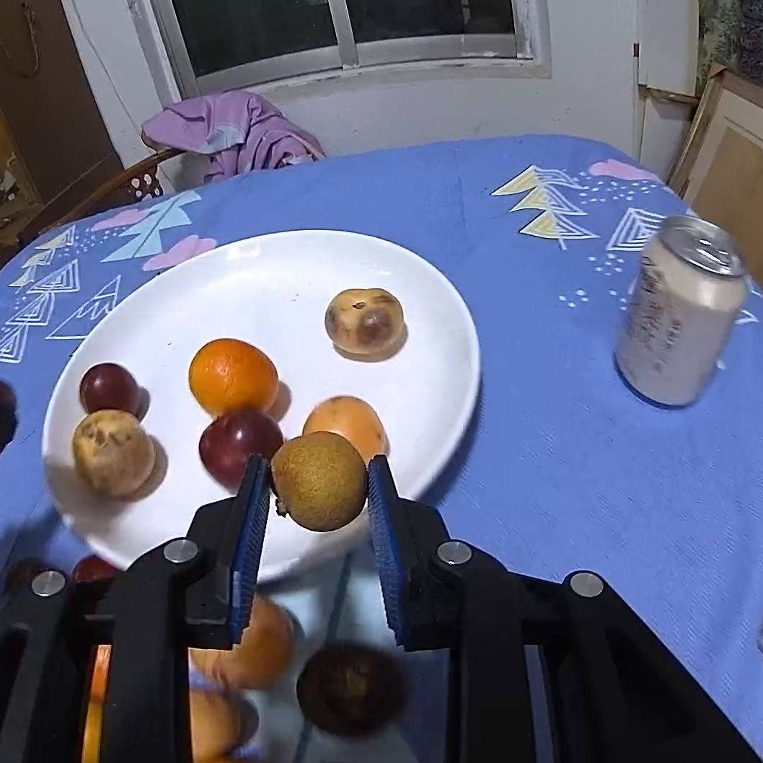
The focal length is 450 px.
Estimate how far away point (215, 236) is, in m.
0.416
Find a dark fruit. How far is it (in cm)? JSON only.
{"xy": [242, 432], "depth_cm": 19.3}
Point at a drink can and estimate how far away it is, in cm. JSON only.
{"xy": [691, 289], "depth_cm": 14.7}
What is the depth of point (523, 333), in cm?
25.7
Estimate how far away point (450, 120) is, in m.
1.110
